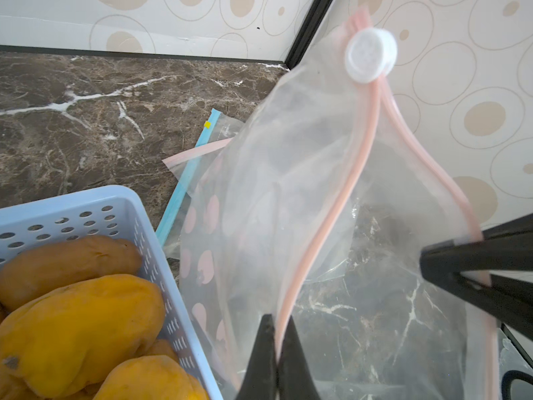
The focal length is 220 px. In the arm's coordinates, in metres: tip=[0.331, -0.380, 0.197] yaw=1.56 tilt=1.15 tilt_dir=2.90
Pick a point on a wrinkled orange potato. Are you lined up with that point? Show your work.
Wrinkled orange potato: pixel (55, 265)
Spot straight below the gripper: (195, 352)
Offset right in the picture ≈ -0.122 m
Offset up in the picture ≈ 0.046 m
Picture right, in the arm's axes = (cos(yaw), sin(yaw)) = (cos(1.56), sin(1.56)) = (0.011, 1.000)
Picture up, in the arm's axes = (-sin(yaw), cos(yaw)) = (-1.000, 0.011)
Move = offset right × picture right + offset up × picture up = -0.122 × (0.011, 1.000) + 0.046 × (-1.000, 0.011) = (-0.047, -0.121) m
New position = tip + move = (0.331, -0.380) + (-0.047, -0.121) = (0.284, -0.501) m
Distance to move = √((-0.047)² + (-0.121)²) = 0.130 m
Lined up (within 0.02 m)? 0.130 ≥ 0.02, so no
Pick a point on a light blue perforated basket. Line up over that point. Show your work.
Light blue perforated basket: pixel (106, 210)
Spot straight below the gripper: (195, 352)
Offset right in the picture ≈ -0.107 m
Offset up in the picture ≈ 0.093 m
Picture right, in the arm's axes = (cos(yaw), sin(yaw)) = (cos(1.56), sin(1.56)) = (0.011, 1.000)
Picture up, in the arm's axes = (-sin(yaw), cos(yaw)) = (-1.000, 0.011)
Move = offset right × picture right + offset up × picture up = -0.107 × (0.011, 1.000) + 0.093 × (-1.000, 0.011) = (-0.094, -0.106) m
New position = tip + move = (0.331, -0.380) + (-0.094, -0.106) = (0.237, -0.486) m
Distance to move = √((-0.094)² + (-0.106)²) = 0.142 m
Lined up to begin with (within 0.02 m)? 0.142 ≥ 0.02, so no
